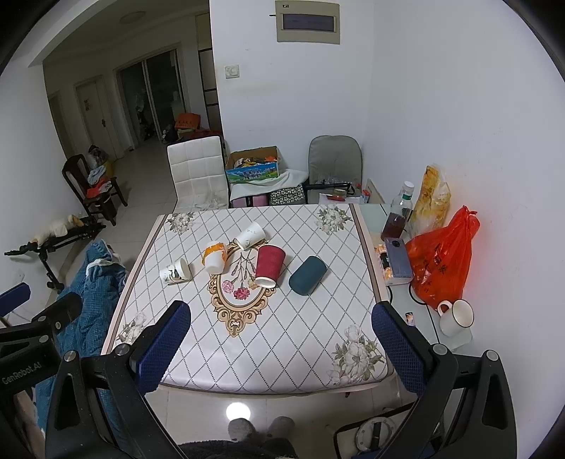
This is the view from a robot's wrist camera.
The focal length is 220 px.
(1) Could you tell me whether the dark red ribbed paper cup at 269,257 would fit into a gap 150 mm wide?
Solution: yes
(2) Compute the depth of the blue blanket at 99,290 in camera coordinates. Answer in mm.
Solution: It's 862 mm away.
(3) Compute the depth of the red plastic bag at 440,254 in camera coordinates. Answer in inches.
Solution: 20.5 in or so.
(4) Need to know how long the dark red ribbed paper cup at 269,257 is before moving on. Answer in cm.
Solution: Around 13.0 cm, longest side.
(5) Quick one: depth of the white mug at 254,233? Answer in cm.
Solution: Roughly 75.0 cm.
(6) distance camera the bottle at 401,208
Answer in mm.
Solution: That's 672 mm.
